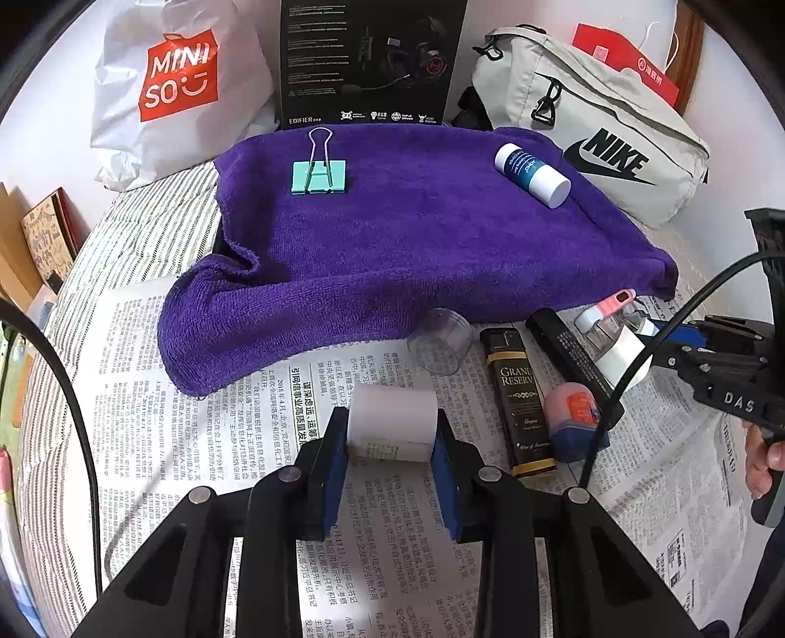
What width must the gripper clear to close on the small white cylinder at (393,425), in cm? 3.0
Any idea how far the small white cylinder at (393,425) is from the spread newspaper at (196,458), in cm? 9.1
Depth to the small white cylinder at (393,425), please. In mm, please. 100
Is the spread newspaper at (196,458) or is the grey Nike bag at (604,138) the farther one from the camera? grey Nike bag
